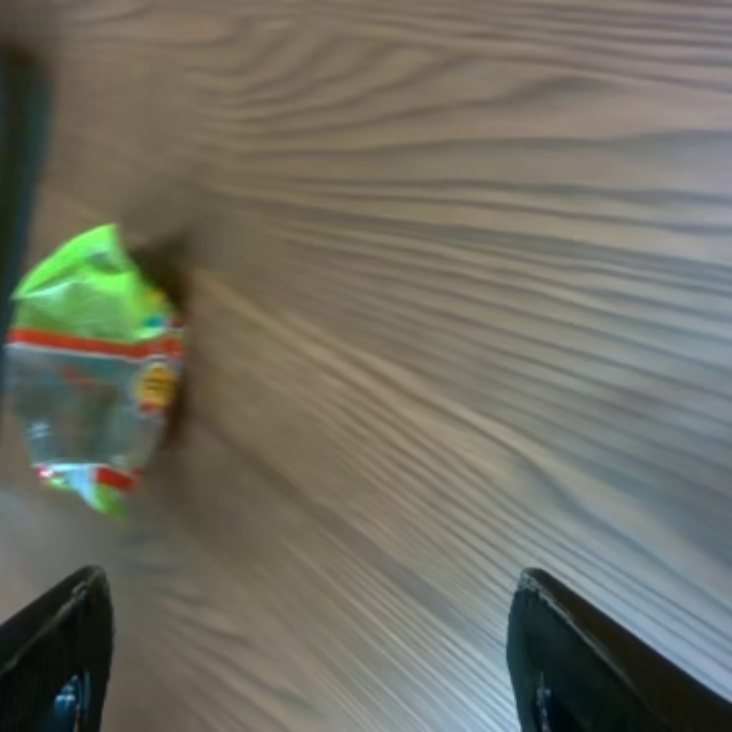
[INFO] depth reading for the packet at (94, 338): 35 cm
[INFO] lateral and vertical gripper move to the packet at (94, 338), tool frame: left: 11 cm, down: 6 cm
